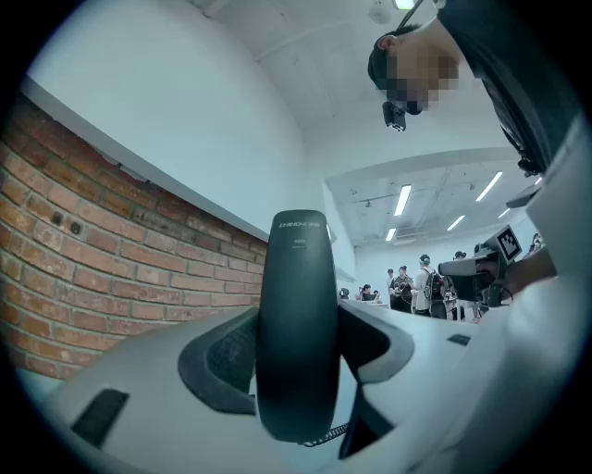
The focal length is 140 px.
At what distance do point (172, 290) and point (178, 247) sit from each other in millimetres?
150

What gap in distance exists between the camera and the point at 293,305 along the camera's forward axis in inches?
3.59

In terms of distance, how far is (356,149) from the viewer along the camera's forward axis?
116.2cm

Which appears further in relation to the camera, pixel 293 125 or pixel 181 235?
pixel 293 125

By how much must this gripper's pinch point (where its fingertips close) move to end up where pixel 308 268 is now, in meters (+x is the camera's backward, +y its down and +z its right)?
(0.008, -0.029, 0.002)

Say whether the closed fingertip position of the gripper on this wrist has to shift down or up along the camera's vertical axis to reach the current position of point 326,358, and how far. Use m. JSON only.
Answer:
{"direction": "down", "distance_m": 0.033}

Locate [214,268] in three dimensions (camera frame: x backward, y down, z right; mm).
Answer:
(-531, 136, -340)

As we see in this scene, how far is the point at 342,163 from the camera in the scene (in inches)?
47.00

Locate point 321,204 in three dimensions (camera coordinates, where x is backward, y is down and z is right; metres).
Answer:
(-1.021, -0.237, 0.198)

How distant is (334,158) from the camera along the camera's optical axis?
4.105ft

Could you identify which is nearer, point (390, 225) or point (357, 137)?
point (357, 137)

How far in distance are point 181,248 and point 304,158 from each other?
4.807 feet

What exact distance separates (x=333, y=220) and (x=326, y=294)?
1185 millimetres

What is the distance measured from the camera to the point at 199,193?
39.1 cm

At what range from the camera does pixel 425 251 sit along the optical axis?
4142mm

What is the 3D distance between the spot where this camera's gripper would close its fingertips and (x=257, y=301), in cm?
71.9

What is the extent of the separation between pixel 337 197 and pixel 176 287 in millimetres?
3076

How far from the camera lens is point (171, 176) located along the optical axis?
30.8 cm

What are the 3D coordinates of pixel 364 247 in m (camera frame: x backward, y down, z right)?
(-5.311, 0.490, 2.840)

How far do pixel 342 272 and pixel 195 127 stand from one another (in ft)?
9.055

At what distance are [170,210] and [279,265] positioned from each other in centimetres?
53.3

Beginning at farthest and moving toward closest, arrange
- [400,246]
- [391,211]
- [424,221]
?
[400,246] → [424,221] → [391,211]

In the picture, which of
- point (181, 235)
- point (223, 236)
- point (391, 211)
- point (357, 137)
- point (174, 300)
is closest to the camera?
point (174, 300)

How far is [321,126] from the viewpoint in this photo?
149.0 centimetres

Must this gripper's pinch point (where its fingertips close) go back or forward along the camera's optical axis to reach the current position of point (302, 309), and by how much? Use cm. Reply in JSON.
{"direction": "back", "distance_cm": 2.0}

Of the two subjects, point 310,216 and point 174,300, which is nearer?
point 310,216

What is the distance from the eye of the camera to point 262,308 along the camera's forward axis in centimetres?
9.7
